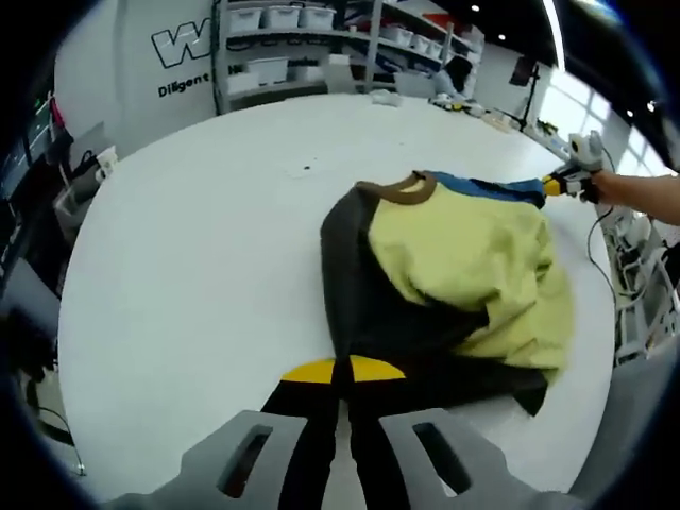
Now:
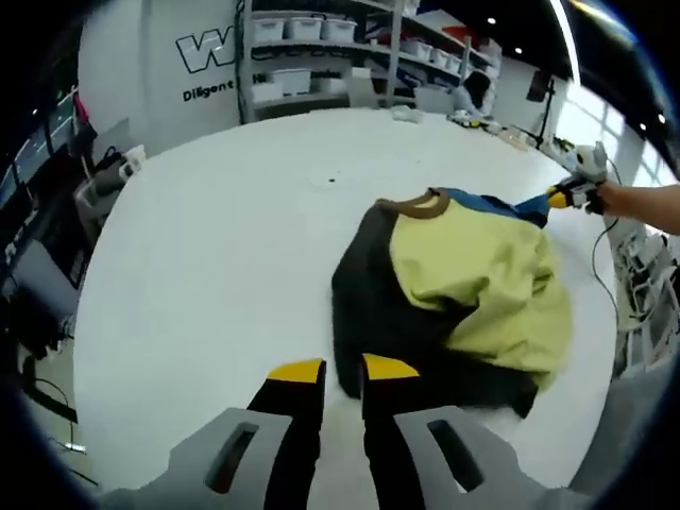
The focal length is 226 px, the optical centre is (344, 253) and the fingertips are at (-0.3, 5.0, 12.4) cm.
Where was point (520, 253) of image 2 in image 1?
[520, 243]
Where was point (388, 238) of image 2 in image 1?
[368, 225]
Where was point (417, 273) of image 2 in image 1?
[407, 264]
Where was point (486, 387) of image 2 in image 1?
[495, 386]
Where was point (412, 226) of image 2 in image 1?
[395, 212]
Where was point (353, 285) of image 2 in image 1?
[337, 279]
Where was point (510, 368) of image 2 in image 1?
[520, 366]
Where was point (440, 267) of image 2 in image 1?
[431, 256]
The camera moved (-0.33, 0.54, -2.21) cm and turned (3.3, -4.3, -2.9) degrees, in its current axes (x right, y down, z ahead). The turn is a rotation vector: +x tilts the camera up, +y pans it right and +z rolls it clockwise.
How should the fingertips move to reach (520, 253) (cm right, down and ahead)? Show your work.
Match in image 1: (520, 243)
Lens distortion: too large to triangulate
Depth: about 19.4 cm
Right of the camera: about 19.5 cm
Down from the camera: about 0.0 cm
From the fingertips = (right, down, depth) - fingertips = (19.5, 0.0, 19.4) - (-0.3, 5.0, 12.4) = (19.8, -5.0, 7.0) cm
Between the fingers? no
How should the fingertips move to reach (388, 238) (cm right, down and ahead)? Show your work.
Match in image 1: (368, 225)
Lens distortion: small
Corrected for the turn = (368, 225) rotated by (-3.3, 4.3, 2.9) degrees = (386, 240)
Shift in x = 386 - 388 = -2 px, too small to triangulate
Depth: about 25.3 cm
Right of the camera = (x - centre x) * depth / focal length = (388 - 344) * 25.3 / 226 = 4.9 cm
Down from the camera = (y - centre y) * depth / focal length = (238 - 253) * 25.3 / 226 = -1.7 cm
From the fingertips = (right, down, depth) - fingertips = (4.9, -1.7, 25.3) - (-0.3, 5.0, 12.4) = (5.2, -6.7, 12.9) cm
Between the fingers? no
